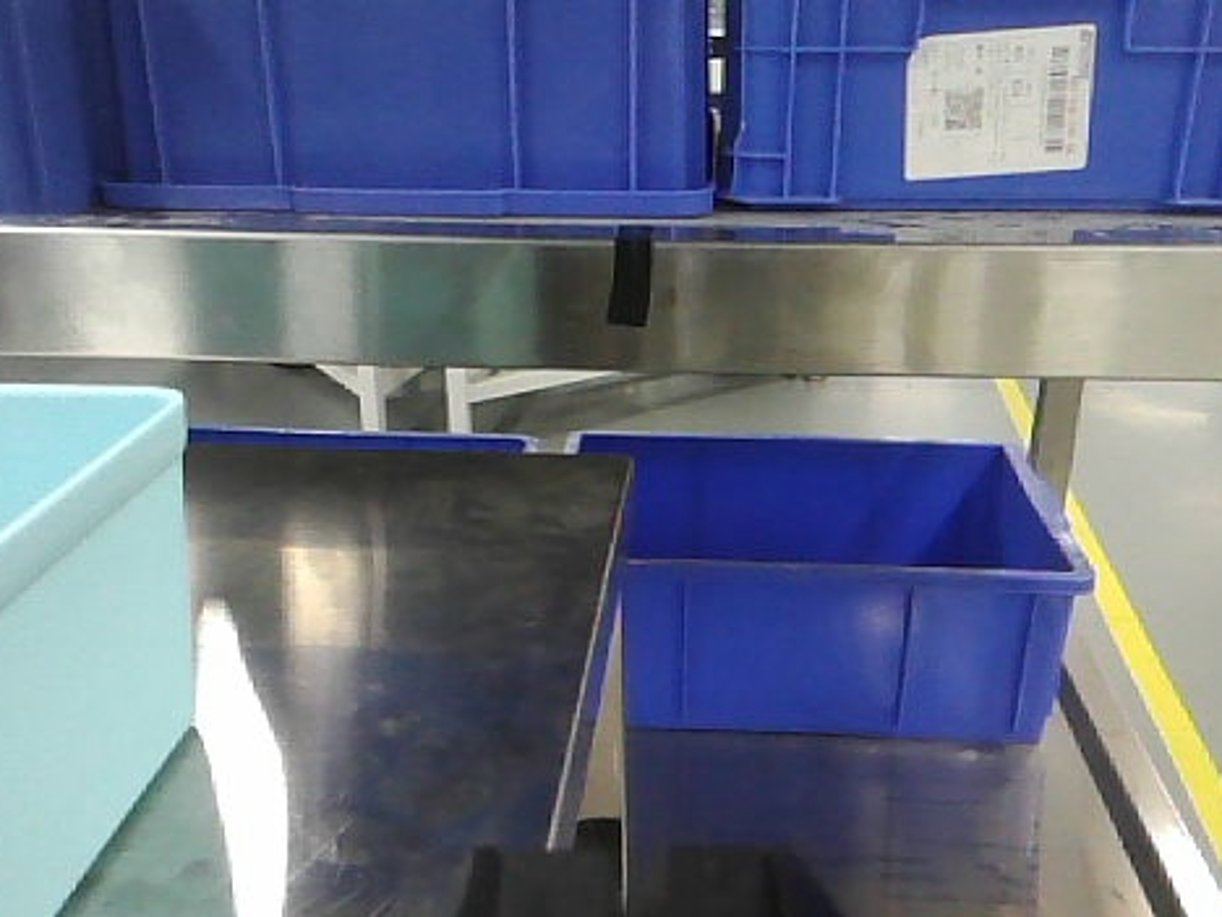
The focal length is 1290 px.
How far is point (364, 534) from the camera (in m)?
0.520
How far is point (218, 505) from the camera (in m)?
0.549
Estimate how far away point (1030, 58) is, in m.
0.695
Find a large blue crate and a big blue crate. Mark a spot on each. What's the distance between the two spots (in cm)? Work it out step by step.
Large blue crate: at (319, 105), depth: about 71.0 cm
Big blue crate: at (1189, 90), depth: about 69.4 cm
Difference in the image plane: about 46.8 cm
Depth difference = 71.0 - 69.4 = 1.6 cm
Total distance = sqrt(difference in the image plane^2 + depth difference^2) = sqrt(46.8^2 + 1.6^2) = 46.8 cm
